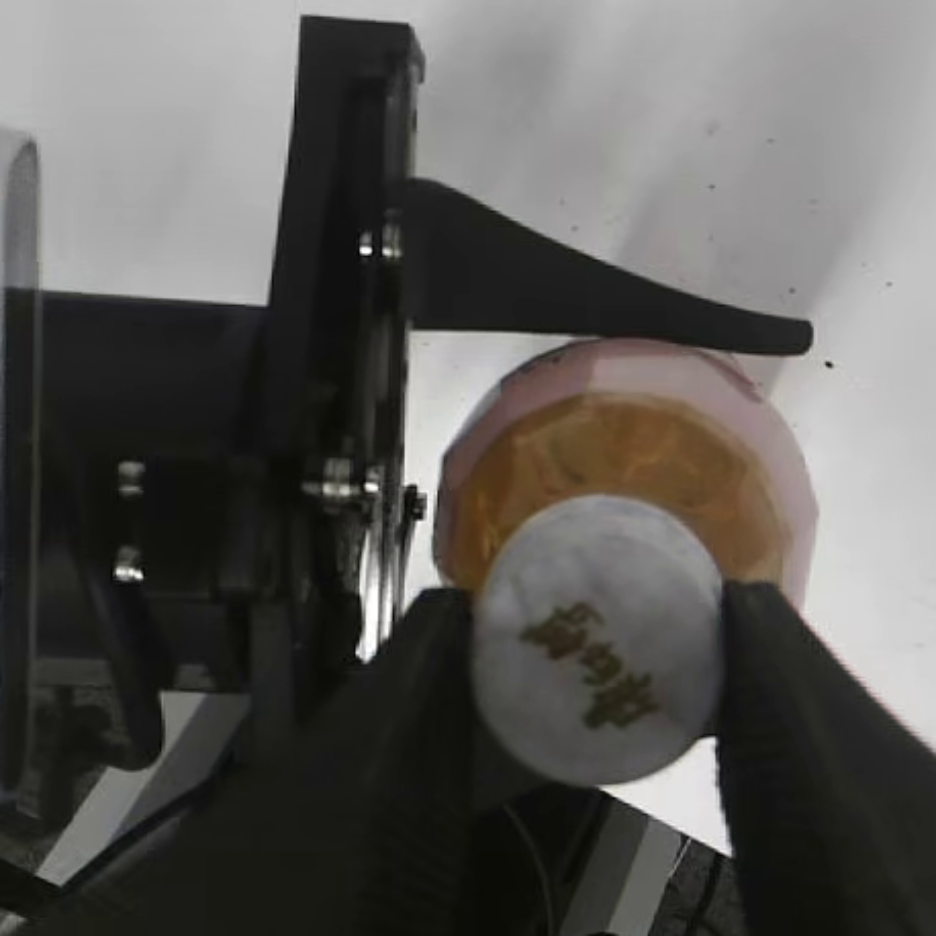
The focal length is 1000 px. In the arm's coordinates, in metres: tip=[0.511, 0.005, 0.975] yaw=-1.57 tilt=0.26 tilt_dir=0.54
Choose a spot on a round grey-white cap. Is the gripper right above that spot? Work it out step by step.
Round grey-white cap: pixel (599, 640)
Spot straight below the gripper: (600, 663)
Offset right in the picture ≈ 0.001 m
Offset up in the picture ≈ 0.009 m
Picture right, in the arm's axes = (cos(yaw), sin(yaw)) = (cos(-1.57), sin(-1.57)) = (0.001, -1.000)
Picture up, in the arm's axes = (-sin(yaw), cos(yaw)) = (1.000, 0.001)
Move = offset right × picture right + offset up × picture up = 0.001 × (0.001, -1.000) + 0.009 × (1.000, 0.001) = (0.009, -0.001) m
New position = tip + move = (0.511, 0.005) + (0.009, -0.001) = (0.520, 0.004) m
Length of the move = √(0.009² + (-0.001)²) = 0.009 m
Lined up (within 0.02 m)? 0.009 < 0.02, so yes
